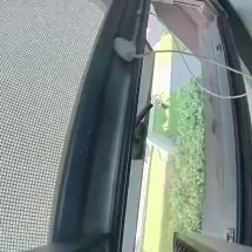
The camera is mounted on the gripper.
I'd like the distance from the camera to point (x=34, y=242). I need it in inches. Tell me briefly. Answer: Measured from the camera, point (x=34, y=242) is 10 in away.
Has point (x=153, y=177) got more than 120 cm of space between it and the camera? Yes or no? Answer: No
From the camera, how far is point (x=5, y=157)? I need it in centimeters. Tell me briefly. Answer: The range from the camera to point (x=5, y=157) is 26 cm.
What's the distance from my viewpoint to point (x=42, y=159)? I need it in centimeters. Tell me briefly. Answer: Measured from the camera, point (x=42, y=159) is 32 cm away.
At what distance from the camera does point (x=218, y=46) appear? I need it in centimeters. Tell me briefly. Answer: The depth of point (x=218, y=46) is 47 cm.
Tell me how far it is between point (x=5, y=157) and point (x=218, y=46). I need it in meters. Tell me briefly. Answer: Between point (x=5, y=157) and point (x=218, y=46), the distance is 0.59 m.
